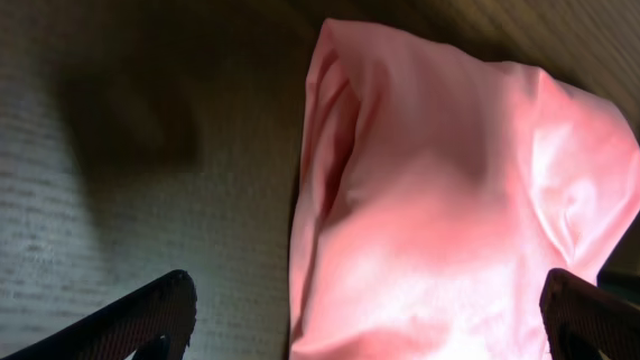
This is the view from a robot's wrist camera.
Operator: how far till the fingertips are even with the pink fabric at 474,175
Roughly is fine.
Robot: 5 centimeters from the fingertips.
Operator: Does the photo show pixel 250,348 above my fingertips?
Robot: No.
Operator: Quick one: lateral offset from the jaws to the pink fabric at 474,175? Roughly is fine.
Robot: Roughly 4 centimeters to the right.
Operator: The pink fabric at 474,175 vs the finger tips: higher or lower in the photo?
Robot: In the photo, the pink fabric at 474,175 appears higher than the finger tips.
